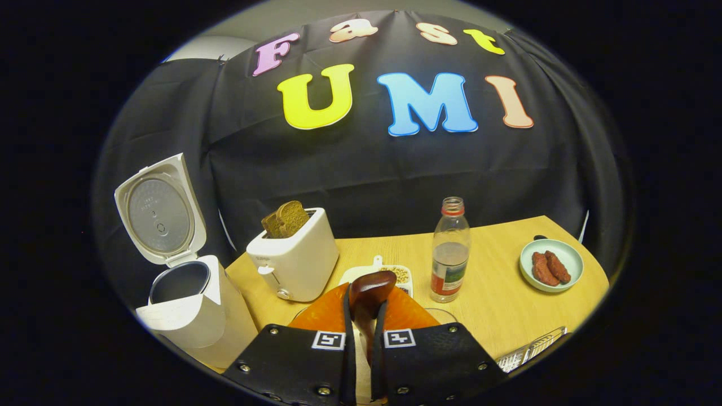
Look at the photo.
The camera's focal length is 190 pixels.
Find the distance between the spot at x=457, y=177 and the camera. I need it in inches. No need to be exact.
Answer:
Close to 22 in.
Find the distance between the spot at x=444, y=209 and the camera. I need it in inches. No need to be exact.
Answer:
Close to 9 in.
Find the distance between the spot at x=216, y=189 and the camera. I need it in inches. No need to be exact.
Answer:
Close to 25 in.
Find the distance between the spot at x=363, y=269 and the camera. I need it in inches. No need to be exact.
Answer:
Close to 16 in.
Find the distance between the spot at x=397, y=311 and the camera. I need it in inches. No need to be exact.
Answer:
Close to 4 in.
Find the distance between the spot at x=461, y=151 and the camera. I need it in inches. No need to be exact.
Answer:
Close to 21 in.
